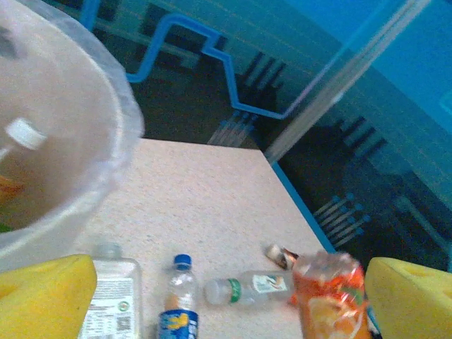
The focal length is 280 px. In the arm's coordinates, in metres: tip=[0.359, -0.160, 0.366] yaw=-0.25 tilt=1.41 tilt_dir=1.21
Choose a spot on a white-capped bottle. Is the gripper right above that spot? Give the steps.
White-capped bottle: pixel (21, 134)
Where the gripper would land: below the picture
Error right in the picture ≈ -0.140 m
Error up in the picture ≈ 0.167 m
Picture right, in the arm's axes = (cos(yaw), sin(yaw)) = (cos(-0.25), sin(-0.25)) = (0.969, -0.247)
Picture up, in the arm's axes = (-sin(yaw), cos(yaw)) = (0.247, 0.969)
Move = error right × picture right + error up × picture up = -0.140 × (0.969, -0.247) + 0.167 × (0.247, 0.969) = (-0.094, 0.196) m
Goal = tip + move = (0.359, -0.160) + (-0.094, 0.196) = (0.265, 0.036) m
Length of the move = √((-0.094)² + 0.196²) = 0.217 m
Lined up (within 0.02 m)? 0.217 ≥ 0.02, so no
